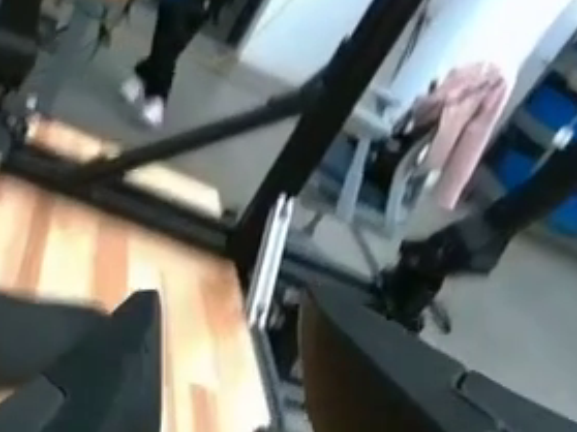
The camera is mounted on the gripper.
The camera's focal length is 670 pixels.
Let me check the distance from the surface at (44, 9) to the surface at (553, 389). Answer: ~3.49 m
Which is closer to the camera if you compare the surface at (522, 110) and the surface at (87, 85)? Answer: the surface at (87, 85)
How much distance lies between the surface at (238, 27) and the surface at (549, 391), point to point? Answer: ~3.26 m
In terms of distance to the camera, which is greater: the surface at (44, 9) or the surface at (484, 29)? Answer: the surface at (484, 29)
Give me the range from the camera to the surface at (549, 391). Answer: ~3.53 m
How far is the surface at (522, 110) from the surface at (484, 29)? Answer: ~1.17 m
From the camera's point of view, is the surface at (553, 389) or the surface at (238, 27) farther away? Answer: the surface at (238, 27)
